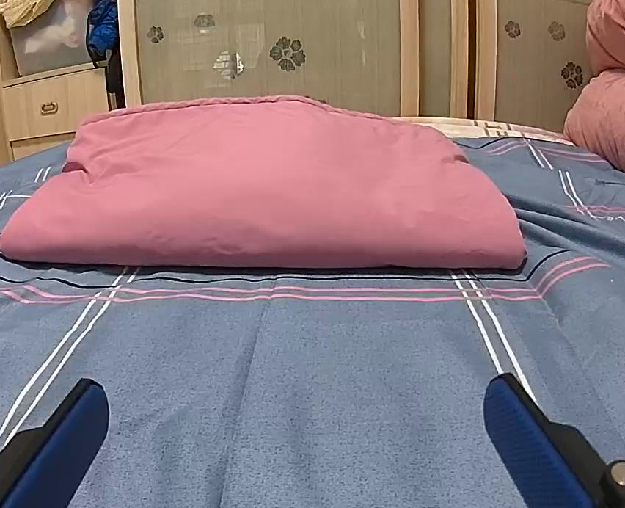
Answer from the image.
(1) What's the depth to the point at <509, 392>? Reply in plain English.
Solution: The point at <509, 392> is at a depth of 10 centimetres.
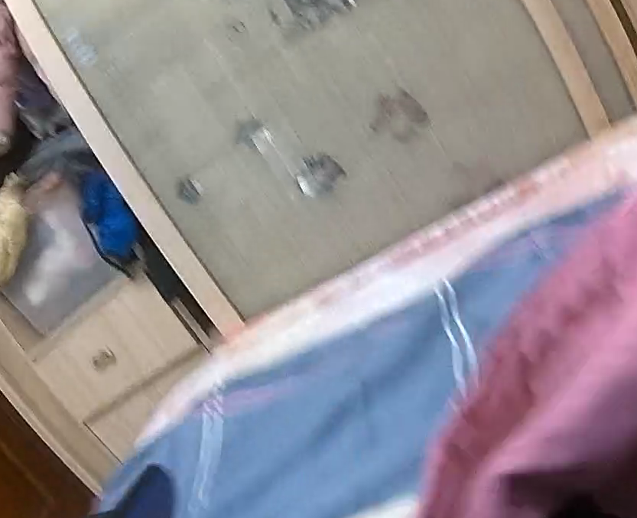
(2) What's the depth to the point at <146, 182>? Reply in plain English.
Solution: The point at <146, 182> is at a depth of 80 centimetres.
